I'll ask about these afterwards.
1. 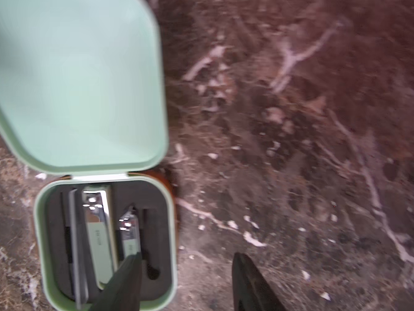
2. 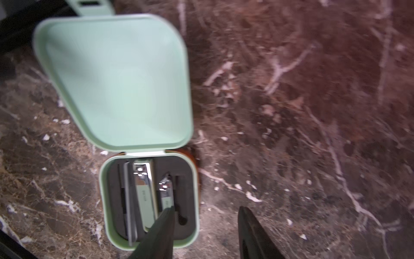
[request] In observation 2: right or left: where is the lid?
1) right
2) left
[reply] 2
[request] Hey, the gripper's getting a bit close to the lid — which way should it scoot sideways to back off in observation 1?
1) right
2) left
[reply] 1
